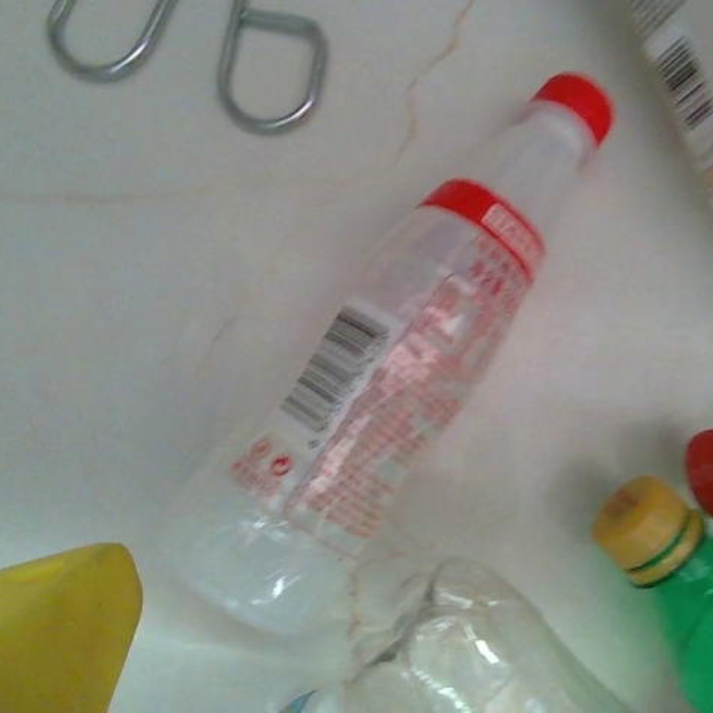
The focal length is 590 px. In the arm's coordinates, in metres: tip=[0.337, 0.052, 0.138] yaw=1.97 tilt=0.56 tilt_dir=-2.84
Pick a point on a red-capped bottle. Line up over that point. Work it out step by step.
Red-capped bottle: at (419, 372)
Spot straight below the gripper: (408, 487)
Gap right in the image ≈ 0.002 m
Gap up in the image ≈ 0.038 m
Image right, in the arm's axes = (cos(yaw), sin(yaw)) = (cos(1.97), sin(1.97)) = (-0.389, 0.921)
Image up, in the arm's axes = (-sin(yaw), cos(yaw)) = (-0.921, -0.389)
Move = gap right × image right + gap up × image up = 0.002 × (-0.389, 0.921) + 0.038 × (-0.921, -0.389) = (-0.036, -0.013) m
Goal = tip + move = (0.337, 0.052) + (-0.036, -0.013) = (0.301, 0.039) m
Distance to move = √((-0.036)² + (-0.013)²) = 0.038 m
Lined up to begin with (within 0.02 m)? 0.038 ≥ 0.02, so no
